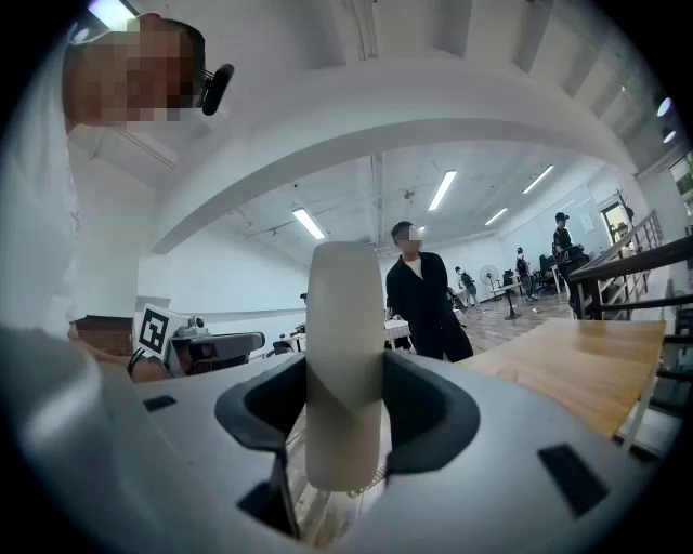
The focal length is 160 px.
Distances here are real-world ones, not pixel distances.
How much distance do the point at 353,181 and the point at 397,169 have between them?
100.5 centimetres

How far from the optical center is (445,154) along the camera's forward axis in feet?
8.623

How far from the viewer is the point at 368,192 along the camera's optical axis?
3325mm

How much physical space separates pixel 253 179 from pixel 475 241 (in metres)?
7.452

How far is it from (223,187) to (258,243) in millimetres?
3268

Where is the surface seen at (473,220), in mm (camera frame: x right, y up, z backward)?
(5000, 2100, -5281)

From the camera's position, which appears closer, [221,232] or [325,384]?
[325,384]

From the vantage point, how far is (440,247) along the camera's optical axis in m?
5.848

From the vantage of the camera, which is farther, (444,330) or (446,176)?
(446,176)

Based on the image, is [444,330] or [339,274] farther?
[444,330]

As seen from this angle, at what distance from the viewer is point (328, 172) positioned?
102.03 inches

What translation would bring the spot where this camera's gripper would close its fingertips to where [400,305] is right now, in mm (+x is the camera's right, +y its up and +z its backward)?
(449, -210, -1181)

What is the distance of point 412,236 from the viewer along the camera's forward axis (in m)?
1.171

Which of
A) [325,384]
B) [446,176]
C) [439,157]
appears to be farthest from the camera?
[439,157]

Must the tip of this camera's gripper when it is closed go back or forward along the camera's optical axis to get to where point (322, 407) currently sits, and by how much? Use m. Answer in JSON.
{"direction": "back", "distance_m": 0.030}

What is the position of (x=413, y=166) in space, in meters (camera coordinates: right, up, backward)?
(1.405, 2.262, -2.925)

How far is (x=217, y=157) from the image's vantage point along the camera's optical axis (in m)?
0.976

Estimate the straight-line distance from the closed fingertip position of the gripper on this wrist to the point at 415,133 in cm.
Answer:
127.6

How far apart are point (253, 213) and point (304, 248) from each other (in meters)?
2.395

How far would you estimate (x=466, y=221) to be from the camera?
5.393m

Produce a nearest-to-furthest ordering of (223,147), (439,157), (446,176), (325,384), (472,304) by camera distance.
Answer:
(325,384) → (223,147) → (446,176) → (439,157) → (472,304)

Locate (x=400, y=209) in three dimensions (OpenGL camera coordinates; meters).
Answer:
(1.584, 1.891, -4.485)

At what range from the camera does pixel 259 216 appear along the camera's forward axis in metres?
3.208

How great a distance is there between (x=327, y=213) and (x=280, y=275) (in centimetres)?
218.7

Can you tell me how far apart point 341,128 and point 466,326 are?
4.680 metres

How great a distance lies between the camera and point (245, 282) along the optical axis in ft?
10.344

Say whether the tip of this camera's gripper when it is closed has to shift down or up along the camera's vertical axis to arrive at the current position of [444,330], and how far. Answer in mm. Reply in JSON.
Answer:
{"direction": "down", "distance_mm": 363}
